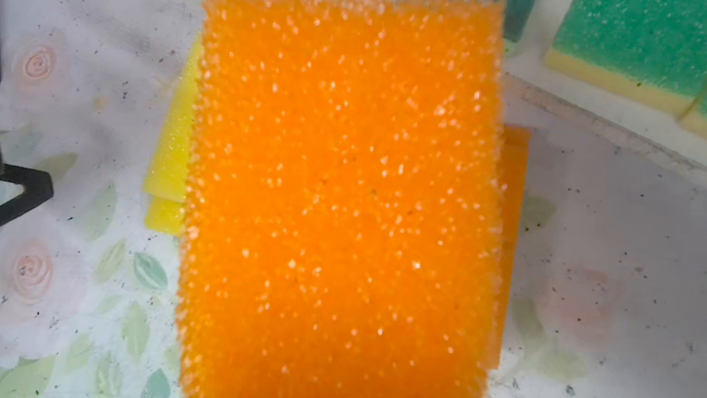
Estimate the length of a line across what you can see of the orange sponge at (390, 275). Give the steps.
Physical size ~ 6.7 cm
Edge pixels: (180, 275), (507, 275)
Size in pixels = 507 - 180 = 327 px
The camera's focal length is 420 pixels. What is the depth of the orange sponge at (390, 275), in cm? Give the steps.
Distance = focal length * physical size / size in pixels = 420 * 6.7 / 327 = 8.6 cm
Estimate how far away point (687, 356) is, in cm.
24.0
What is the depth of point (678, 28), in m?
0.197
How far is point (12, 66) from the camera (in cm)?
39.4
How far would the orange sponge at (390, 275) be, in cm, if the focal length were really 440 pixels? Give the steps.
Distance = focal length * physical size / size in pixels = 440 * 6.7 / 327 = 9.0 cm
